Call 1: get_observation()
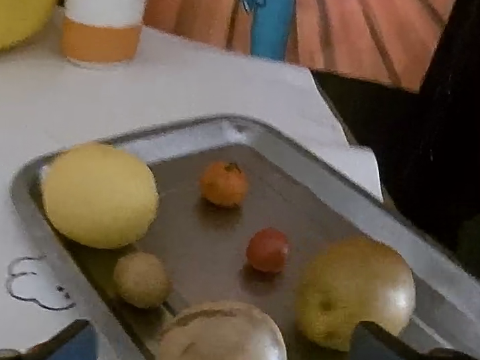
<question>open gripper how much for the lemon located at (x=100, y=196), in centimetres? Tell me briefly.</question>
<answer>I'd estimate 6.1cm.</answer>
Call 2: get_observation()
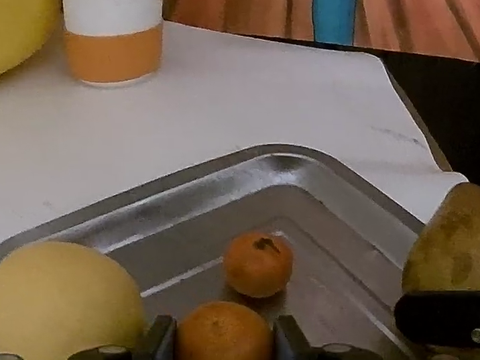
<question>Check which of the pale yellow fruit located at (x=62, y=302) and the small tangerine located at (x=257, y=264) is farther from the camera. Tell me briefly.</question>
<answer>The small tangerine is deeper.</answer>
